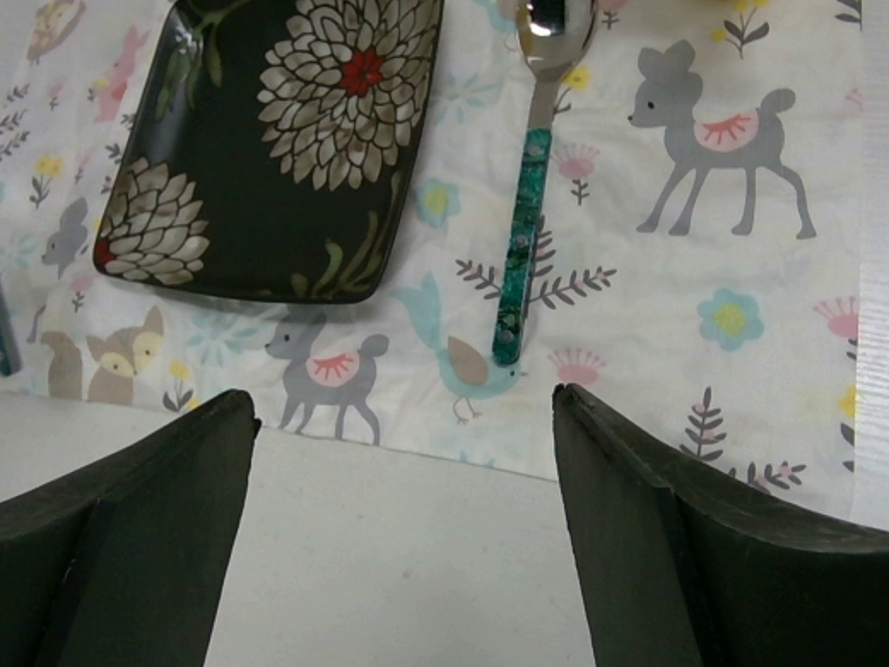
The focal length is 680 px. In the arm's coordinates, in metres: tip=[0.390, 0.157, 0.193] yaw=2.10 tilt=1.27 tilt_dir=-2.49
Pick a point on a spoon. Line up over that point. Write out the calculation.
Spoon: at (556, 2)
Where the gripper would land: (551, 485)
Offset right in the picture ≈ 0.028 m
Offset up in the picture ≈ 0.224 m
Picture right, in the arm's axes = (cos(yaw), sin(yaw)) = (cos(2.10), sin(2.10)) = (-0.505, 0.863)
Picture up, in the arm's axes = (-sin(yaw), cos(yaw)) = (-0.863, -0.505)
Move = offset right × picture right + offset up × picture up = 0.028 × (-0.505, 0.863) + 0.224 × (-0.863, -0.505) = (-0.207, -0.089) m
Target = tip + move = (0.390, 0.157) + (-0.207, -0.089) = (0.183, 0.068) m
Distance to move = √((-0.207)² + (-0.089)²) = 0.225 m
Already lined up (within 0.02 m)? 0.225 ≥ 0.02, so no
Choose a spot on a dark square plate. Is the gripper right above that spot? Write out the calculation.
Dark square plate: at (260, 190)
Where the gripper would land: (551, 485)
Offset right in the picture ≈ -0.149 m
Offset up in the picture ≈ 0.169 m
Picture right, in the arm's axes = (cos(yaw), sin(yaw)) = (cos(2.10), sin(2.10)) = (-0.505, 0.863)
Picture up, in the arm's axes = (-sin(yaw), cos(yaw)) = (-0.863, -0.505)
Move = offset right × picture right + offset up × picture up = -0.149 × (-0.505, 0.863) + 0.169 × (-0.863, -0.505) = (-0.071, -0.214) m
Target = tip + move = (0.390, 0.157) + (-0.071, -0.214) = (0.319, -0.057) m
Distance to move = √((-0.071)² + (-0.214)²) = 0.225 m
Lined up (within 0.02 m)? 0.225 ≥ 0.02, so no
